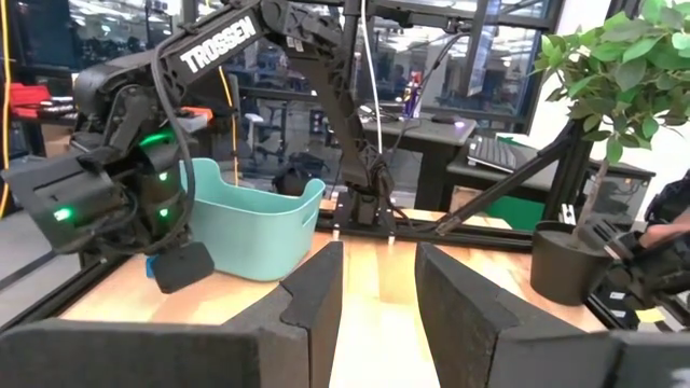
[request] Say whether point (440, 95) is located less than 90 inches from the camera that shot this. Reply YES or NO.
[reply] NO
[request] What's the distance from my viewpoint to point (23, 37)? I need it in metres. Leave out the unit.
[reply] 3.104
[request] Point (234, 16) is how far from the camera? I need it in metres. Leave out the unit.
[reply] 0.376
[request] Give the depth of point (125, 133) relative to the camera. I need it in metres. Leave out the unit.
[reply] 0.310
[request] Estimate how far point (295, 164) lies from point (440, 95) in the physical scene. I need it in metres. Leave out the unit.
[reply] 1.509
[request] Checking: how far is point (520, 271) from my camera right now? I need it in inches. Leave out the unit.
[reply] 24.3
